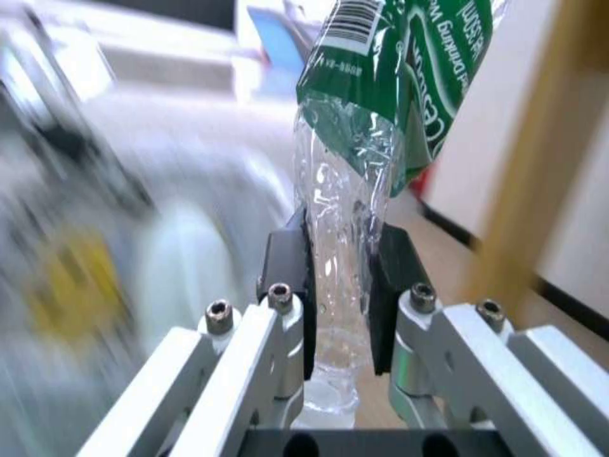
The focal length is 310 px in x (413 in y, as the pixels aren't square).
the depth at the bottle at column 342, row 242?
103 mm
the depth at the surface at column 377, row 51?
102 mm
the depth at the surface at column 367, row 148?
104 mm
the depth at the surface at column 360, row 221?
102 mm
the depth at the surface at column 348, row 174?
104 mm
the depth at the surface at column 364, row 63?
102 mm
